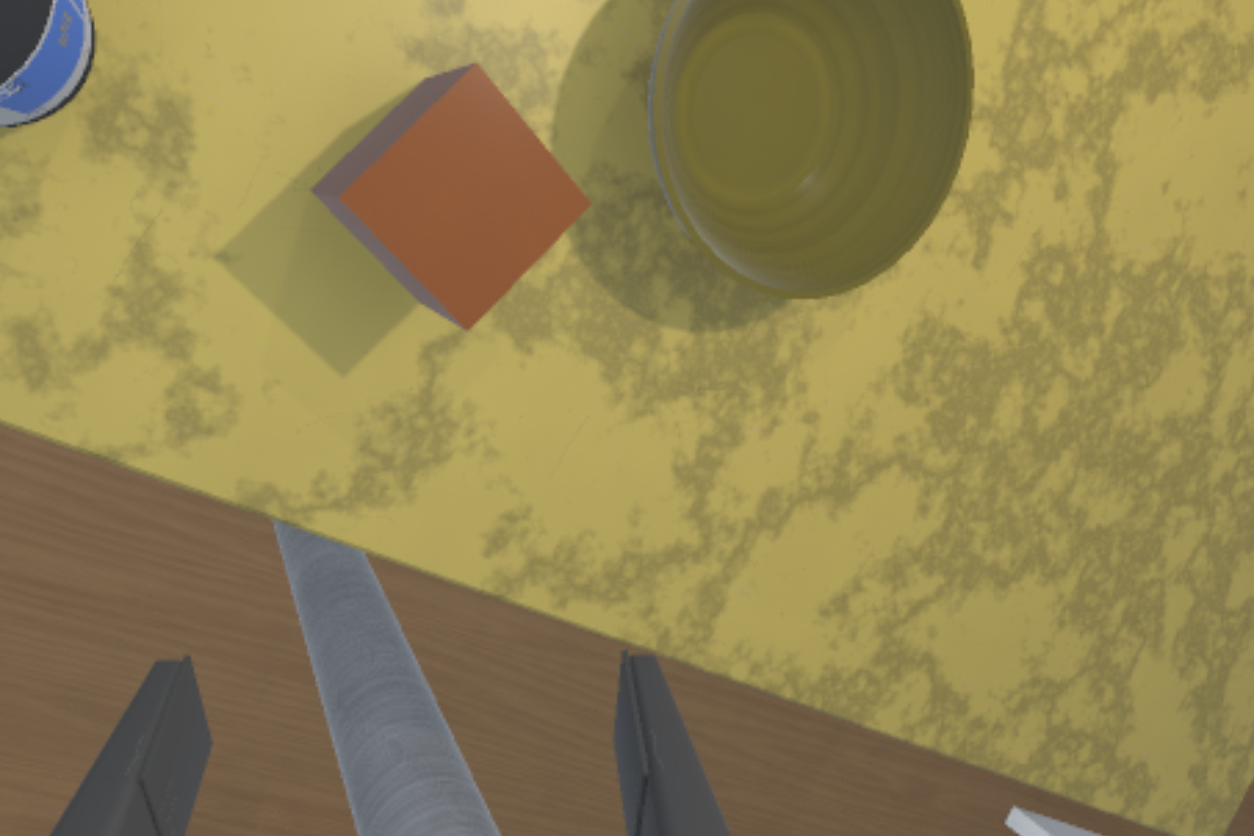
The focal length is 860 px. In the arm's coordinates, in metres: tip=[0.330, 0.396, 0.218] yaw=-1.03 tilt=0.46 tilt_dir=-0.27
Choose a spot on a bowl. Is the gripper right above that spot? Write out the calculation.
Bowl: at (812, 95)
Spot straight below the gripper: (262, 358)
Gap right in the image ≈ 0.211 m
Gap up in the image ≈ 0.088 m
Image right, in the arm's axes = (cos(yaw), sin(yaw)) = (cos(-1.03), sin(-1.03)) = (0.515, -0.857)
Image up, in the arm's axes = (-sin(yaw), cos(yaw)) = (0.857, 0.515)
Move = gap right × image right + gap up × image up = 0.211 × (0.515, -0.857) + 0.088 × (0.857, 0.515) = (0.184, -0.136) m
New position = tip + move = (0.330, 0.396) + (0.184, -0.136) = (0.514, 0.260) m
Length of the move = √(0.184² + (-0.136)²) = 0.229 m
Lined up (within 0.02 m)? 0.229 ≥ 0.02, so no
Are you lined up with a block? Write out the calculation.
Block: at (452, 195)
Spot straight below the gripper: (262, 358)
Gap right in the image ≈ 0.050 m
Gap up in the image ≈ 0.054 m
Image right, in the arm's axes = (cos(yaw), sin(yaw)) = (cos(-1.03), sin(-1.03)) = (0.515, -0.857)
Image up, in the arm's axes = (-sin(yaw), cos(yaw)) = (0.857, 0.515)
Move = gap right × image right + gap up × image up = 0.050 × (0.515, -0.857) + 0.054 × (0.857, 0.515) = (0.072, -0.015) m
New position = tip + move = (0.330, 0.396) + (0.072, -0.015) = (0.402, 0.381) m
Length of the move = √(0.072² + (-0.015)²) = 0.074 m
Lined up (within 0.02 m)? 0.074 ≥ 0.02, so no
